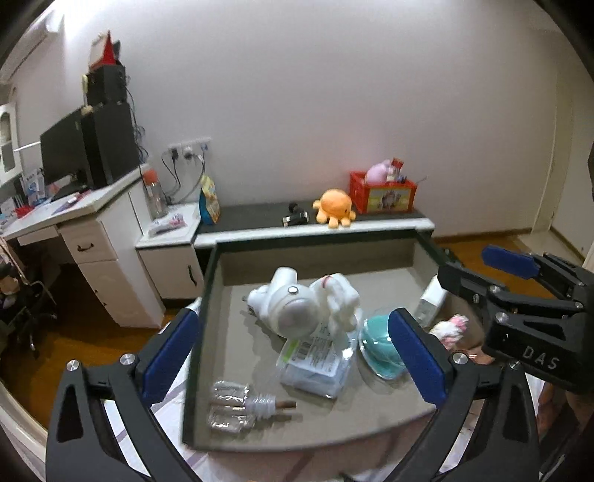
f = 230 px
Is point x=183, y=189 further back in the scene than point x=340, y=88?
Yes.

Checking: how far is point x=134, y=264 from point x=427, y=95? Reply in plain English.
The segment joining point x=134, y=264 and point x=427, y=95 has a length of 1814 mm.

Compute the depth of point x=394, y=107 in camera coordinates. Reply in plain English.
The estimated depth of point x=394, y=107 from the camera is 1011 mm.

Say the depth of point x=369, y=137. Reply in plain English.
Point x=369, y=137 is at a depth of 1106 mm.

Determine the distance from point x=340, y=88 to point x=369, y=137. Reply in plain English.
From point x=340, y=88 to point x=369, y=137 it is 316 mm.

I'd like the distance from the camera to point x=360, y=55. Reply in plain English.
The estimated depth of point x=360, y=55 from the camera is 836 mm.

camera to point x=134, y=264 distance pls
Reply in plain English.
Seen from the camera, point x=134, y=264 lies at a depth of 861 mm.

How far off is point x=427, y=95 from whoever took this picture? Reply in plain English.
As far as I can tell, point x=427, y=95 is 962 mm from the camera.

